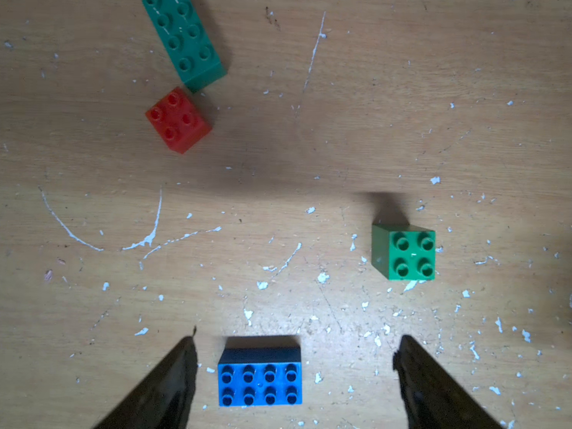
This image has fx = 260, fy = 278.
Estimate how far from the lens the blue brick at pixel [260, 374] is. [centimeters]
Looks like 20 cm.
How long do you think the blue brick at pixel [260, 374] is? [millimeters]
Probably 63 mm.
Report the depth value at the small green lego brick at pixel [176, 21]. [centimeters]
About 18 cm from the camera.
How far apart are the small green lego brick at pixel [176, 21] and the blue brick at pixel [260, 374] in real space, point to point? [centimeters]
The distance is about 25 cm.
